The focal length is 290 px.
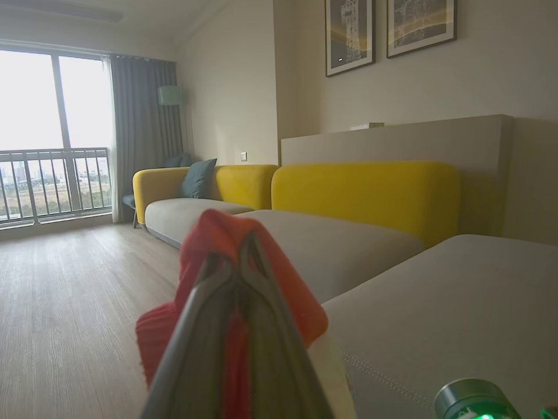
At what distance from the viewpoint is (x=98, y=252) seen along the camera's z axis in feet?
7.234

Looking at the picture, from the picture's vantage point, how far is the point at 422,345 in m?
0.563

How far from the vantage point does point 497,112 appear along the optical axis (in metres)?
1.675

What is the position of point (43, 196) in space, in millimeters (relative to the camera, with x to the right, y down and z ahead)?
(-2678, -138, 2891)

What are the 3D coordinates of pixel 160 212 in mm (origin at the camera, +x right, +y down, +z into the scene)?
(-1017, 24, 2332)

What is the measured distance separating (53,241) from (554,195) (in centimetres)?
374.4

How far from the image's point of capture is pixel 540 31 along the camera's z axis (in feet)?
4.889

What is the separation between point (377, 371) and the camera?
1.782 feet

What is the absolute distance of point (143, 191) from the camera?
267.6 cm

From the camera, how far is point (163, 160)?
3553 mm

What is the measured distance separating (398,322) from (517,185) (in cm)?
147.0

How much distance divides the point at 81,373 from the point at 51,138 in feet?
10.100

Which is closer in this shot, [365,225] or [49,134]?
[365,225]

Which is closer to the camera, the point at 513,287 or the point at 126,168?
the point at 513,287

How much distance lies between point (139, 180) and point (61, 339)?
1.817 metres

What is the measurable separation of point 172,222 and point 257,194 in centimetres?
69.1

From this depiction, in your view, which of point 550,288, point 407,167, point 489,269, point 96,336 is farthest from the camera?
point 407,167

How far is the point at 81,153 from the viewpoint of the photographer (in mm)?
3140

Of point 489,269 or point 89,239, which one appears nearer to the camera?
point 489,269

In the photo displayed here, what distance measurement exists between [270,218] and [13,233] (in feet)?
9.389

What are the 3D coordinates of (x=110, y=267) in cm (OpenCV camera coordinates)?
(-119.0, 41.6, 188.2)

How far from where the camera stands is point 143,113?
3.317 metres

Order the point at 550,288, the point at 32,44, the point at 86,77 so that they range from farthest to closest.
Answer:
the point at 86,77
the point at 32,44
the point at 550,288
